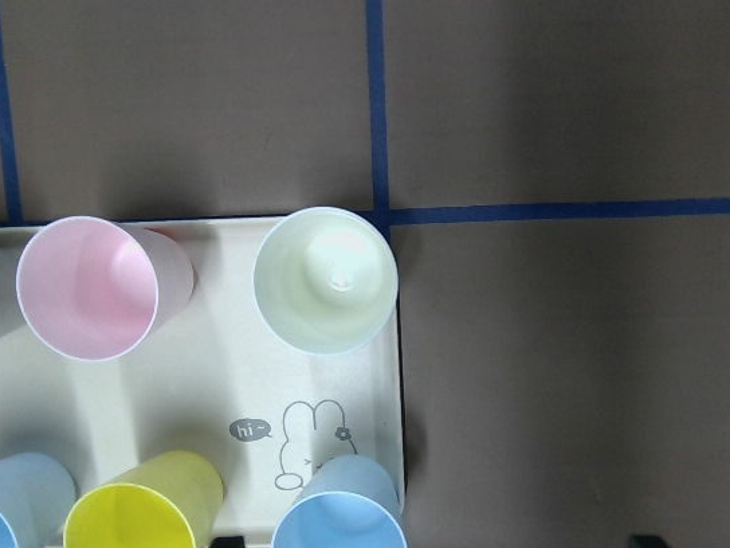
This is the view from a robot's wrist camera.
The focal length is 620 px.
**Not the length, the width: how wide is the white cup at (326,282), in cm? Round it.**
roughly 8 cm

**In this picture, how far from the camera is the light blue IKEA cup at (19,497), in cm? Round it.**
38 cm, roughly.

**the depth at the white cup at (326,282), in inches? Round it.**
I'd say 16 in.

